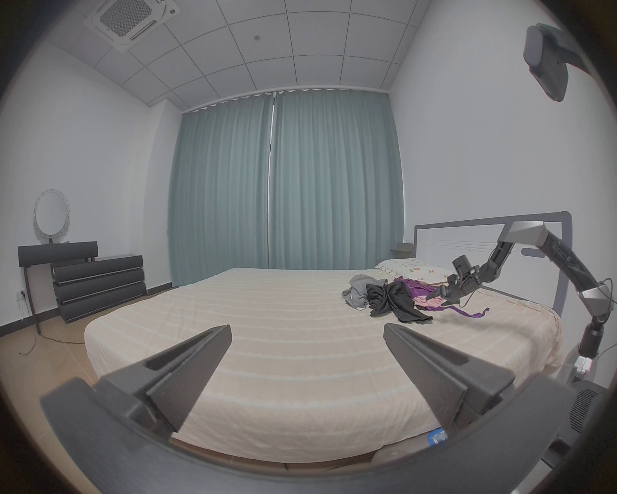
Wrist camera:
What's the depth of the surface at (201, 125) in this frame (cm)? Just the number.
193.6
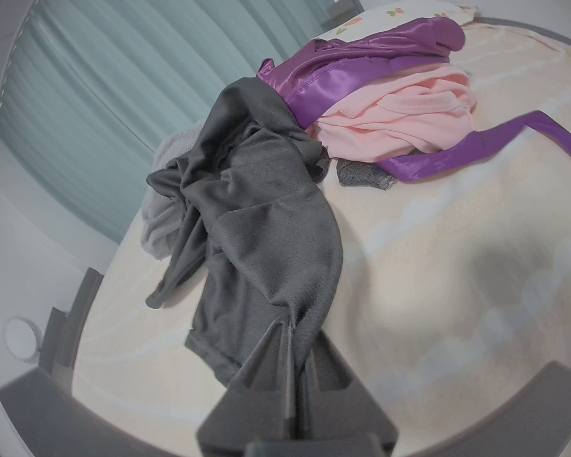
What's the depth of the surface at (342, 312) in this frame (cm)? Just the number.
9.4
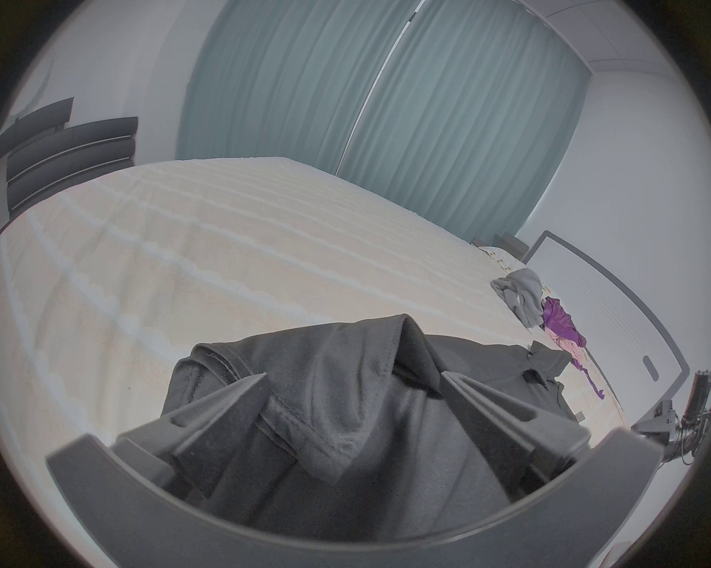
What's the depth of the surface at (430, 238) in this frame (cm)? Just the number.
67.4
